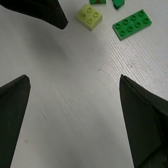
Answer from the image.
[request] State whether the plate near (132, 25) appears left or right of the gripper.
[reply] From what I can see, right.
[request] how far sideways is the pale brick near (89, 16) from the tool tip
[reply] Looks like 18 millimeters to the right.
[request] Distance the end effector must still advance to draw level with the plate near (132, 25)?
[reply] 184 millimeters from the fingertips.
[request] How much approach distance remains between the fingertips and the pale brick near (89, 16)?
[reply] The pale brick near (89, 16) is 201 millimeters ahead.
